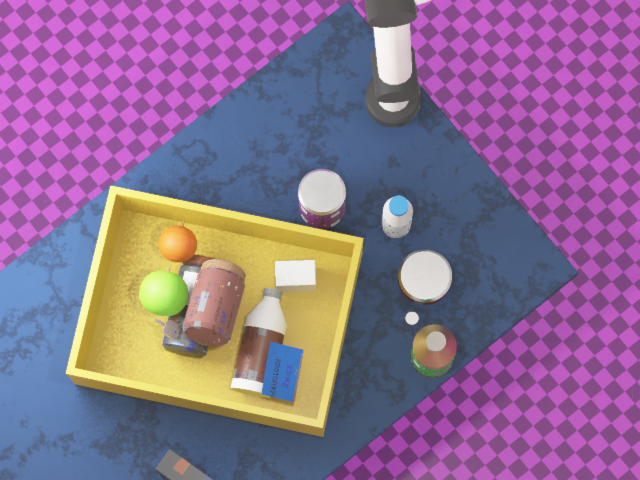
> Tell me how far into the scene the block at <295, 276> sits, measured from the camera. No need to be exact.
3.5 m
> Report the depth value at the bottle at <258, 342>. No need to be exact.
3.5 m
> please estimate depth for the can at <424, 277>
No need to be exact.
3.5 m
